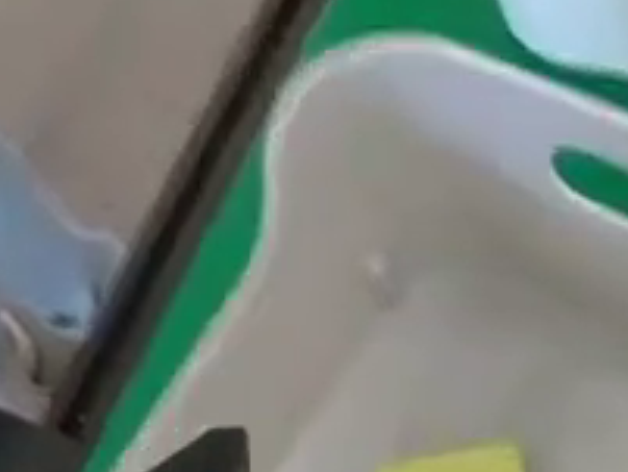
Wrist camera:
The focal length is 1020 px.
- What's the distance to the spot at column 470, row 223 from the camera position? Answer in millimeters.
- 217 millimeters
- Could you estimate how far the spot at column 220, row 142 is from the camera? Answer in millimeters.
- 280 millimeters
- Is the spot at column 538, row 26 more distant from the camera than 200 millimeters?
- yes
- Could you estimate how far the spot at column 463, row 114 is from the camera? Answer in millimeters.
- 181 millimeters
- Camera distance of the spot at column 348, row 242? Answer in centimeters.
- 21.2 centimeters
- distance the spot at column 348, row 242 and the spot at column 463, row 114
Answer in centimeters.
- 4.4 centimeters
